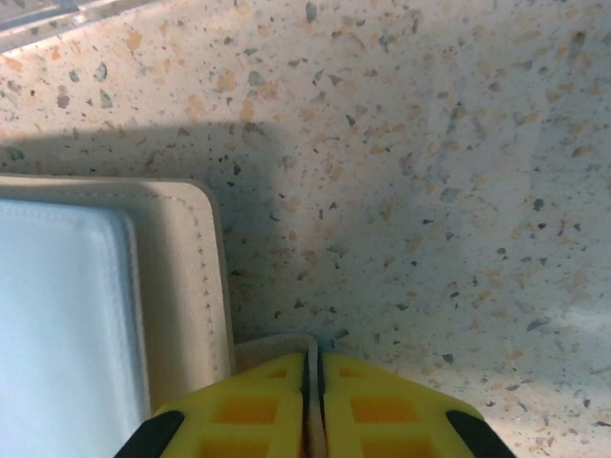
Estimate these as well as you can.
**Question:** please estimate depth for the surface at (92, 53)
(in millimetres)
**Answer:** 76

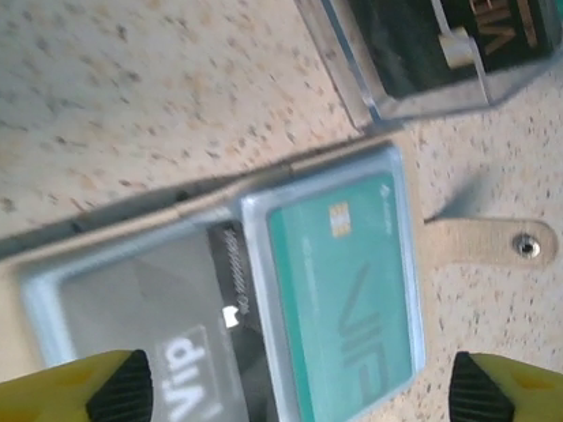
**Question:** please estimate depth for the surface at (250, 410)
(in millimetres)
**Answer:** 172

